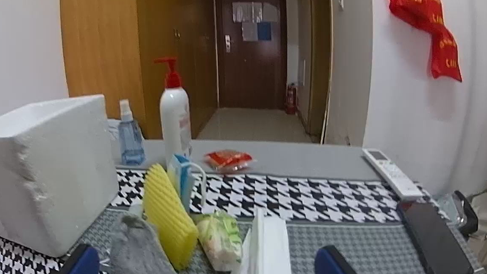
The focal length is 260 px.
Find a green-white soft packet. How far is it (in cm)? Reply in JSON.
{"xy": [221, 239], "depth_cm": 25.4}
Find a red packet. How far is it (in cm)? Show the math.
Position in the image: (229, 159)
Endpoints: (205, 161), (251, 161)
Size in the image = 251 - 205 = 46 px
Physical size: about 8.6 cm
Depth = focal length * physical size / size in the image = 260 * 8.6 / 46 = 48.6 cm
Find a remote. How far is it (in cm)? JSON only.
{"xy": [392, 173], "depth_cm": 38.1}
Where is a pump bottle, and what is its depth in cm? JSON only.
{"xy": [175, 120], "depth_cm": 41.9}
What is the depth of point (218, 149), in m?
0.558
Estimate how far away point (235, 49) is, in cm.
354.3
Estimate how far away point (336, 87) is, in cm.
169.0
